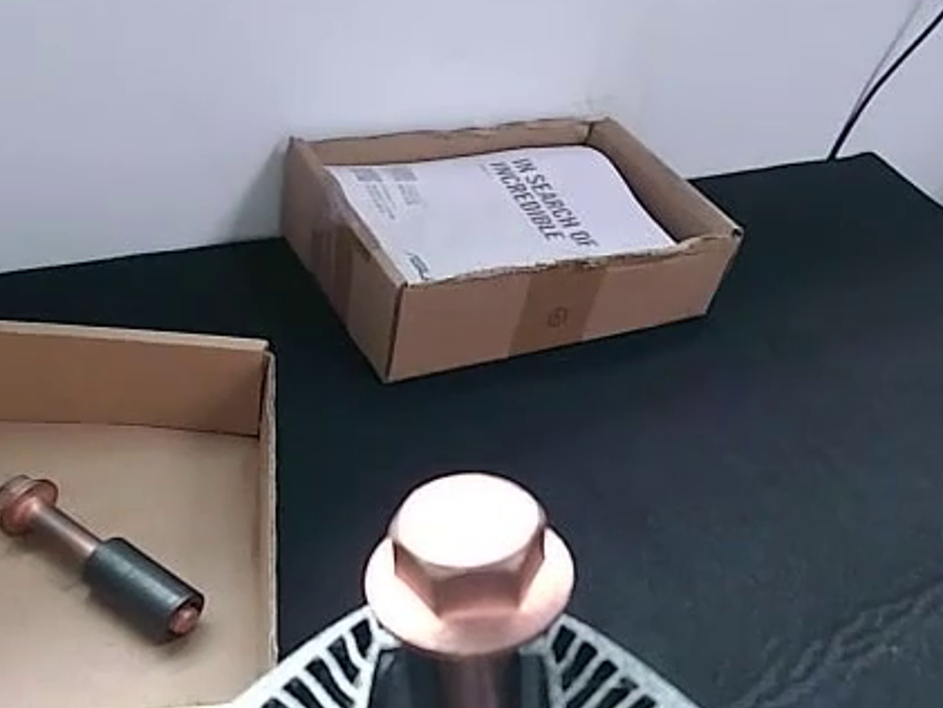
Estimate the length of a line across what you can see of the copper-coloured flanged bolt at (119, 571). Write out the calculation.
Real size ≈ 9.2 cm
Edges: (1, 488), (195, 624)
Size in pixels = √((195 - 1)² + (624 - 488)²) = 237 px
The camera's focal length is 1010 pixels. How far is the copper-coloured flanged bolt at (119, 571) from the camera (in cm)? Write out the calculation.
Distance = focal length × real size / size in pixels = 1010 × 9.2 / 237 = 39.2 cm
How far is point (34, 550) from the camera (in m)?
0.385
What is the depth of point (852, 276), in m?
0.729
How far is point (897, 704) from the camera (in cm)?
40.5
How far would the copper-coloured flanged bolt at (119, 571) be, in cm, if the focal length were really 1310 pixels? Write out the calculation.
Distance = focal length × real size / size in pixels = 1310 × 9.2 / 237 = 50.9 cm
